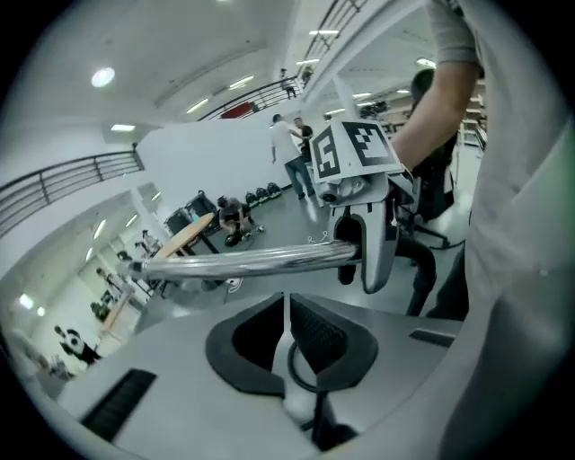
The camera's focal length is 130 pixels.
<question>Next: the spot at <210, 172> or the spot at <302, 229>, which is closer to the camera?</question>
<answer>the spot at <302, 229></answer>
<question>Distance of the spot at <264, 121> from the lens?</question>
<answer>10.5 ft</answer>
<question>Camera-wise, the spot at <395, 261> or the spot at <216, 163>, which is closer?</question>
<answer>the spot at <395, 261></answer>
